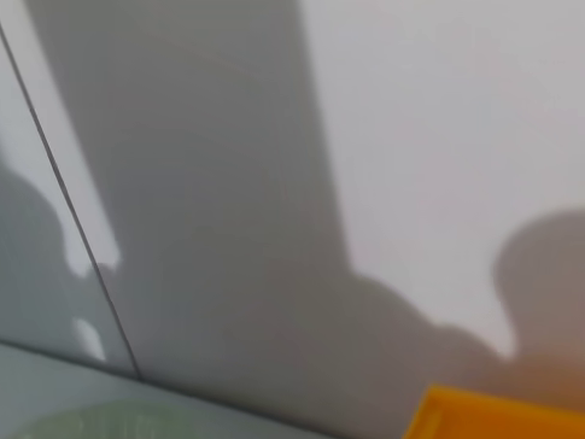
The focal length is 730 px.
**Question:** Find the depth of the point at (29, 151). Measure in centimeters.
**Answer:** It's about 56.8 cm away.

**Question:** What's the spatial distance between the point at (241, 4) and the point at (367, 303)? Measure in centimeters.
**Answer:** It comes to 18.9 cm.

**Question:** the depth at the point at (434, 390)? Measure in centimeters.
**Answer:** It's about 35.2 cm away.

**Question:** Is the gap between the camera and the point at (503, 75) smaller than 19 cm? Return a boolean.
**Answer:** false

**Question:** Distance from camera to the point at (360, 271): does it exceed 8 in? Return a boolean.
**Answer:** true

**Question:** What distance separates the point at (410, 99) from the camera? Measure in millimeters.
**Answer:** Maybe 363 mm.

